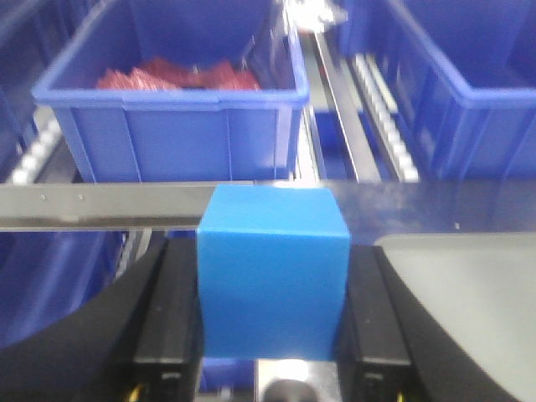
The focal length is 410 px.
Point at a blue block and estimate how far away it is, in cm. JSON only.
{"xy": [274, 244], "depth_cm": 9.3}
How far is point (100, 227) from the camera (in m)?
0.682
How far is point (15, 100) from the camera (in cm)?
71.3
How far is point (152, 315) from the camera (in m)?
0.090
